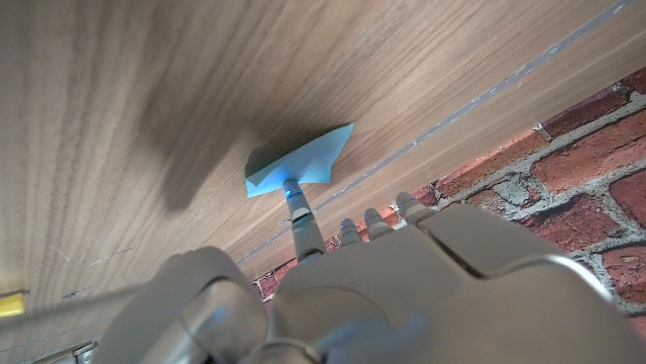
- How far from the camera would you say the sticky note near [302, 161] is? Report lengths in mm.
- That's 164 mm.
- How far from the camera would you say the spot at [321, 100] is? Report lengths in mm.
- That's 126 mm.
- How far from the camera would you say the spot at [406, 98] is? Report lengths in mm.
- That's 157 mm.
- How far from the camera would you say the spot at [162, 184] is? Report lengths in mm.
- That's 137 mm.
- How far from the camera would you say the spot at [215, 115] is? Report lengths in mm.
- That's 107 mm.
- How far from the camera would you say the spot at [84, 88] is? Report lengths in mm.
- That's 76 mm.
